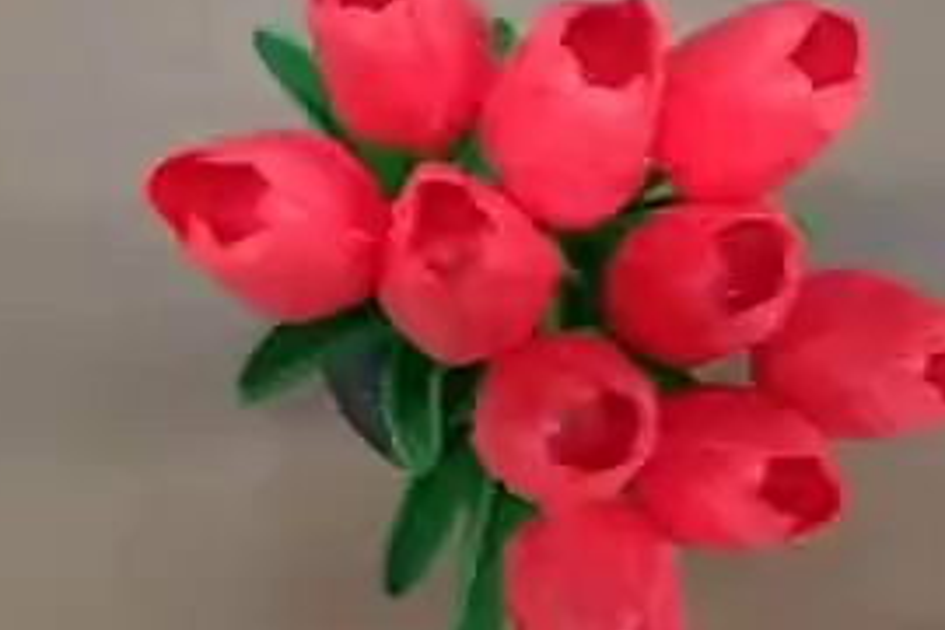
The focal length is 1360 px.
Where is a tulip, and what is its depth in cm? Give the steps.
Position in the image: (764, 82)
Opposite edges: (657, 149), (863, 46)
Apparent size = √((863 − 657)² + (149 − 46)²) = 230 px
Physical size ≈ 4.1 cm
Depth = focal length × physical size / apparent size = 1360 × 4.1 / 230 = 24.2 cm
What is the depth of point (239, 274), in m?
0.239
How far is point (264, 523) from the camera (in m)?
0.587
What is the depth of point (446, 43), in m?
0.243
